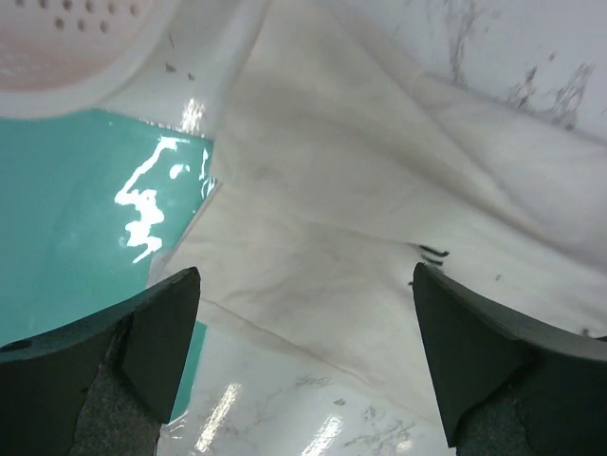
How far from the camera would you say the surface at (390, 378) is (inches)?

Approximately 13.5in.

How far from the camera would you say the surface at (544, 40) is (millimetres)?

Approximately 263mm.

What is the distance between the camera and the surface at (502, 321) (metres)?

Approximately 0.089m.

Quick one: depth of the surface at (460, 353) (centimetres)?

Approximately 10.3cm.

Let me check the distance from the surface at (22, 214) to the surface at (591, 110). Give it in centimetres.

Approximately 42.3cm.

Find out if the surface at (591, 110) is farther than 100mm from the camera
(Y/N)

Y.

